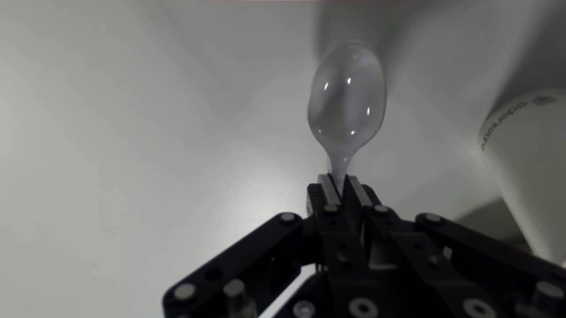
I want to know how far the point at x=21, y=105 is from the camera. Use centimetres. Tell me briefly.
The depth of the point at x=21, y=105 is 18.7 cm.
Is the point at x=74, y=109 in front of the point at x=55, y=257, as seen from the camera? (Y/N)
Y
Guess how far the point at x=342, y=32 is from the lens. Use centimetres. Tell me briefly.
In camera coordinates, the point at x=342, y=32 has a depth of 15.1 cm.
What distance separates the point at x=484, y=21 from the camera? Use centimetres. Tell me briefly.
The range from the camera to the point at x=484, y=21 is 14.4 cm.
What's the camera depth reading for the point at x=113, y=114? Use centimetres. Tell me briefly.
From where the picture was taken, the point at x=113, y=114 is about 18.7 cm away.
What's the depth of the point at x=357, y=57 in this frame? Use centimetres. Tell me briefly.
The point at x=357, y=57 appears at a camera distance of 15.2 cm.
